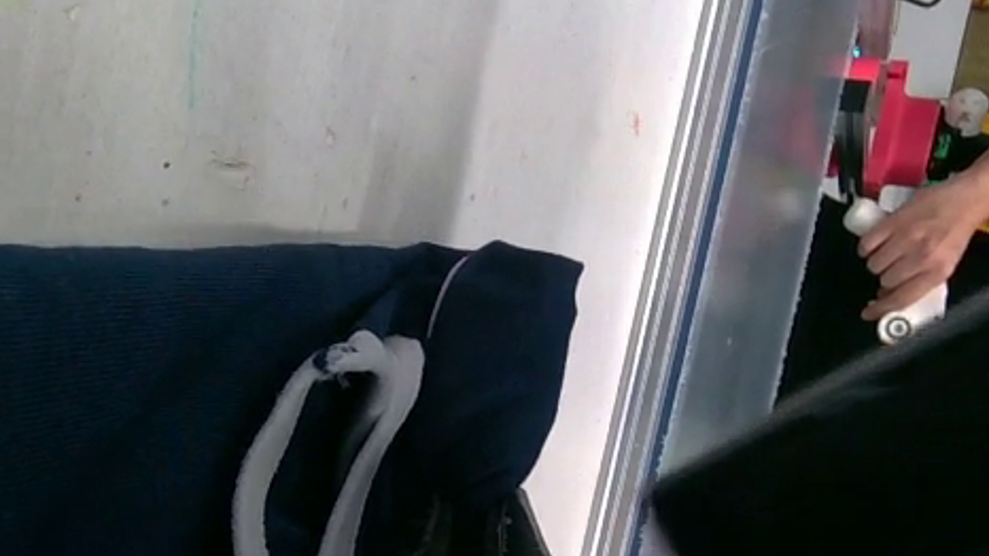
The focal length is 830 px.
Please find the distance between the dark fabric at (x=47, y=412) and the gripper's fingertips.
~8.2cm.

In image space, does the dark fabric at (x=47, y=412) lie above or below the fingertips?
Above.

